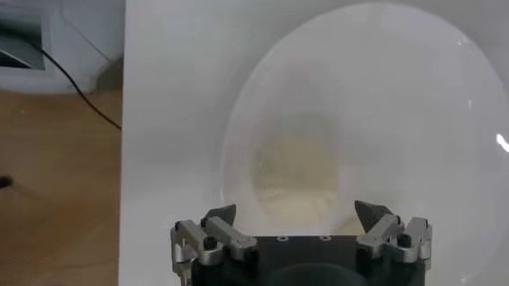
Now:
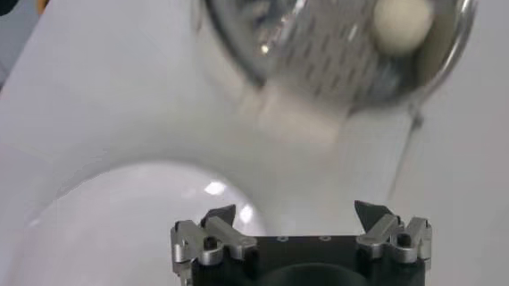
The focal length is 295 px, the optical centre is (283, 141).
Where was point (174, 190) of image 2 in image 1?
[370, 52]
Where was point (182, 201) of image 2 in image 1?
[382, 66]
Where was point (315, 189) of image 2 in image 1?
out of view
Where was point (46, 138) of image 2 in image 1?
[196, 26]
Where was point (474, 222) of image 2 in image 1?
out of view
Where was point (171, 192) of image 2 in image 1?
[366, 56]
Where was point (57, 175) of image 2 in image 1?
[225, 72]
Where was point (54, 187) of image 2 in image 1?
[227, 88]
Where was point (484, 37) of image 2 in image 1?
out of view
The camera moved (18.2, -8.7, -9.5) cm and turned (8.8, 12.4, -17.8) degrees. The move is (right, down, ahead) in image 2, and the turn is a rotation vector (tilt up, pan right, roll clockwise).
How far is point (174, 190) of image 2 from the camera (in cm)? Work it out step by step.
Match in image 1: (370, 52)
Lens distortion: small
Corrected for the turn = (370, 52) rotated by (-8.8, -12.4, 17.8) degrees = (318, 121)
Parallax in x = 318 − 174 = 144 px
Pixels from centre = 318 − 283 = 35 px
Depth = (focal length × move right − pixels from centre × move ahead) / parallax = (295 × 18.2 − 35 × (-9.5)) / 144 = (5369 − (-332.5)) / 144 = 5701.5 / 144 = 39.6 cm
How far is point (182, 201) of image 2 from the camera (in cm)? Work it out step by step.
Match in image 1: (382, 66)
Lens distortion: small
Corrected for the turn = (382, 66) rotated by (-8.8, -12.4, 17.8) degrees = (324, 137)
Parallax in x = 324 − 182 = 142 px
Pixels from centre = 324 − 283 = 41 px
Depth = (focal length × move right − pixels from centre × move ahead) / parallax = (295 × 18.2 − 41 × (-9.5)) / 142 = (5369 − (-389.5)) / 142 = 5758.5 / 142 = 40.6 cm
